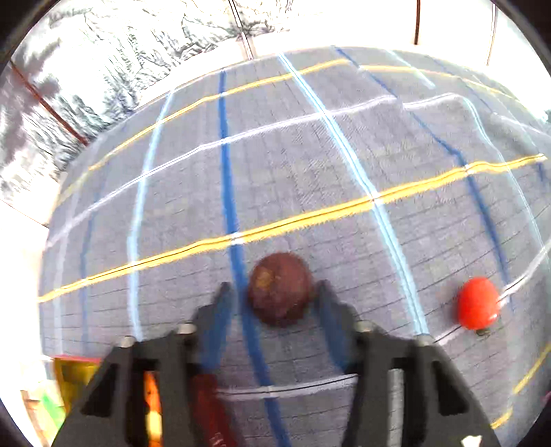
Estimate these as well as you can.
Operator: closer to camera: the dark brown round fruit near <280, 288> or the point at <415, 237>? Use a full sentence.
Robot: Checking the dark brown round fruit near <280, 288> against the point at <415, 237>, the one with less depth is the dark brown round fruit near <280, 288>.
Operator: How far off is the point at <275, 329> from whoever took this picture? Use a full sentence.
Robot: From where the picture was taken, the point at <275, 329> is about 122 mm away.
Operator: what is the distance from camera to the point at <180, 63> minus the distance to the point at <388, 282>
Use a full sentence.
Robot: Relative to the point at <388, 282>, the point at <180, 63> is further back by 210 mm.
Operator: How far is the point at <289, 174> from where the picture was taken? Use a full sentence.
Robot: The point at <289, 174> sits 163 mm from the camera.
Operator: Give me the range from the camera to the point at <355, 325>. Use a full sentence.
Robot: Looking through the camera, the point at <355, 325> is about 79 mm away.
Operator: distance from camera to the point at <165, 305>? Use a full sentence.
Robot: The range from the camera to the point at <165, 305> is 141 mm.
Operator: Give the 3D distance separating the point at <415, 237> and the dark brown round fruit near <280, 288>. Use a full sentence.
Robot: The real-world distance between the point at <415, 237> and the dark brown round fruit near <280, 288> is approximately 101 mm.
